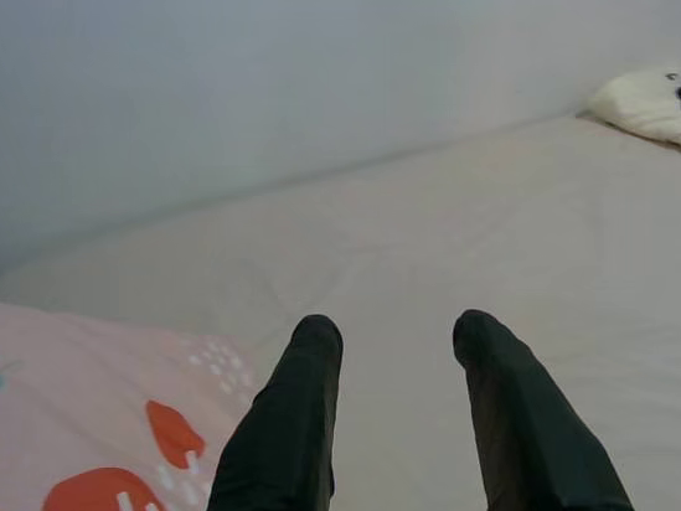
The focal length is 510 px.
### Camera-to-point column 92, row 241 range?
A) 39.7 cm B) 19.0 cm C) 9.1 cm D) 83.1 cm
D

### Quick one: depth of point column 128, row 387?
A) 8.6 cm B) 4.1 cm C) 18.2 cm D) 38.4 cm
D

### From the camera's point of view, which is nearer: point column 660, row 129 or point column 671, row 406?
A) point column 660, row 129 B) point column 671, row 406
B

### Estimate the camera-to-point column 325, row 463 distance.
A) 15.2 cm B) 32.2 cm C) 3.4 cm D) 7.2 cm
D

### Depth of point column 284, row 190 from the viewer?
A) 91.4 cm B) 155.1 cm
A

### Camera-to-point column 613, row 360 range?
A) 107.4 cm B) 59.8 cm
B

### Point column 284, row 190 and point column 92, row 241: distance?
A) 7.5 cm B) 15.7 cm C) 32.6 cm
C

